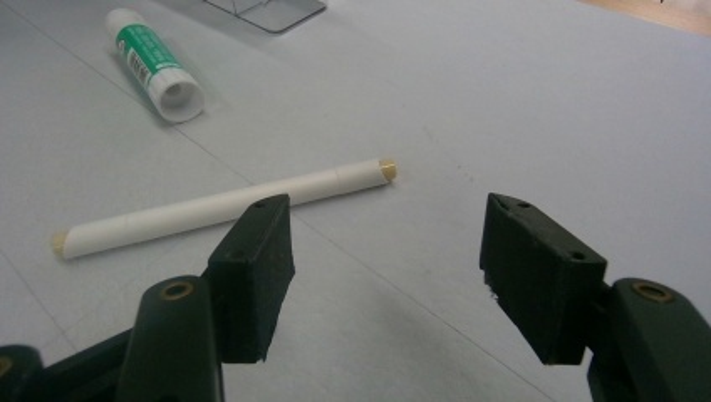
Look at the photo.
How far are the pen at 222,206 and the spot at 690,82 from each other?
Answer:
29.2 centimetres
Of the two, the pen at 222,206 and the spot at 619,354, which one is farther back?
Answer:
the pen at 222,206
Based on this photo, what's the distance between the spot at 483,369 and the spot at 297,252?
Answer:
8.4 centimetres
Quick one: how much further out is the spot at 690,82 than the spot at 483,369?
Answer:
10.3 centimetres
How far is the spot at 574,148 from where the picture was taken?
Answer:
19.6 centimetres
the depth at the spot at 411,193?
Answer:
17.6 centimetres
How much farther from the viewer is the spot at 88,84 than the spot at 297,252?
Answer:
6.8 centimetres
